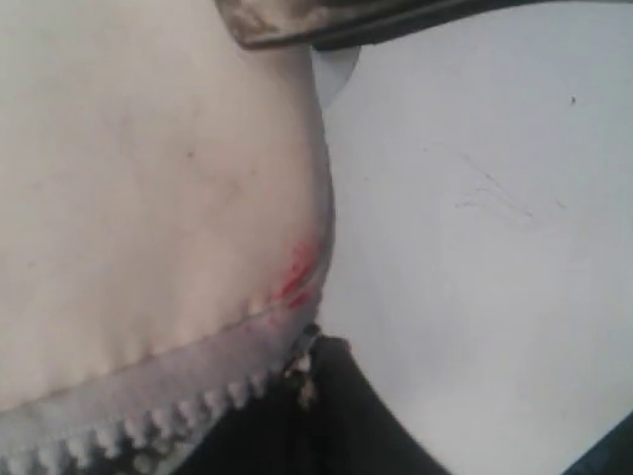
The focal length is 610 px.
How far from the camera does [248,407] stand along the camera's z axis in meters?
0.09

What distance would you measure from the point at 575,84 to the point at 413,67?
4.65 inches

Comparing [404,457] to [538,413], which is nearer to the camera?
[404,457]

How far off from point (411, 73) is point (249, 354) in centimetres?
23.3

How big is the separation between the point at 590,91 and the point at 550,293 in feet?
0.41

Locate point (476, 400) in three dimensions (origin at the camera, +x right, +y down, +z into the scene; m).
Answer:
(0.078, 0.079, 0.305)

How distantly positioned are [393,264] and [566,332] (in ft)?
0.40

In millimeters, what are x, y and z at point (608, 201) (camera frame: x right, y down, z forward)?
(171, -21, 366)

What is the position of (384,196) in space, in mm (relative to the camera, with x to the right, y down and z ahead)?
(32, -19, 284)

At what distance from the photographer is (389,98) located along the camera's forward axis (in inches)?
11.40

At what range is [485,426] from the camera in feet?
1.01

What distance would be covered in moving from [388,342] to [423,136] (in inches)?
3.98

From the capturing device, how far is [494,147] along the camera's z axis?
0.32 m

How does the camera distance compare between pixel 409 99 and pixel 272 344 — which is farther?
pixel 409 99

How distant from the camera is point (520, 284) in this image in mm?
325

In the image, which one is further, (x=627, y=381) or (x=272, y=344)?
(x=627, y=381)

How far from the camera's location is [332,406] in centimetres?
9.1

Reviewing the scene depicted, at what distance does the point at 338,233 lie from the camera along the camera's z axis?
0.27 m

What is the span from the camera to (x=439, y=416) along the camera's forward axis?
0.29 metres

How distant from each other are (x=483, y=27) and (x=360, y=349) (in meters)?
0.18

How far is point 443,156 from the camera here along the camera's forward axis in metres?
0.30
